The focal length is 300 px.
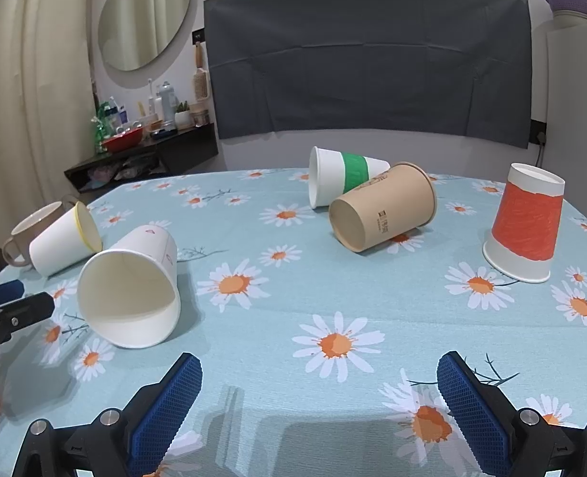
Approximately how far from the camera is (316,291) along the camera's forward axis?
8.61 inches

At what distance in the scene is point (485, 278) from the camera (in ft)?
0.680

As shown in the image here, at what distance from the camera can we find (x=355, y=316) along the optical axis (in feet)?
0.622

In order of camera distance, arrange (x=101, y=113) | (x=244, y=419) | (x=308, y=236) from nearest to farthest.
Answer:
1. (x=244, y=419)
2. (x=308, y=236)
3. (x=101, y=113)

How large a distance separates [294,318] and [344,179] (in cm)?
18.3

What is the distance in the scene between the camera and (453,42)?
69.9 centimetres

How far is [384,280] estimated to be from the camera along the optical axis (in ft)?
0.725

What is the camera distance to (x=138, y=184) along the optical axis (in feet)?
2.041

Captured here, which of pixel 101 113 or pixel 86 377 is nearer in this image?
pixel 86 377

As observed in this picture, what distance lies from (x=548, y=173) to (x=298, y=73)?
2.991 feet

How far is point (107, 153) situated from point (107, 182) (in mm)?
122

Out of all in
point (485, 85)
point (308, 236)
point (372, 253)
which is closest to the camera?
point (372, 253)

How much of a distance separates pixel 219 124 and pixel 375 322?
1.109 meters

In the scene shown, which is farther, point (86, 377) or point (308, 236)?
point (308, 236)

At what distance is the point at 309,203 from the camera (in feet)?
1.226

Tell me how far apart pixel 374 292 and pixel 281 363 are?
0.296 feet

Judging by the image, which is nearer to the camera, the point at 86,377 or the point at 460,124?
the point at 86,377

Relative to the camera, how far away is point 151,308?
19.2 cm

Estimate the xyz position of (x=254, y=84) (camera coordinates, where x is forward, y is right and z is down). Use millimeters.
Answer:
(976, -152, -572)

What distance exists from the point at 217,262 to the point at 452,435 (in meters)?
0.235

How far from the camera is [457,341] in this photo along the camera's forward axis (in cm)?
15.7

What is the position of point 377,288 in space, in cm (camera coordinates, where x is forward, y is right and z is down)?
(21.2, 6.3, 3.7)

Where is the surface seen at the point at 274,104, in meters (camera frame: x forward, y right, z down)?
(0.992, -0.076, -0.489)
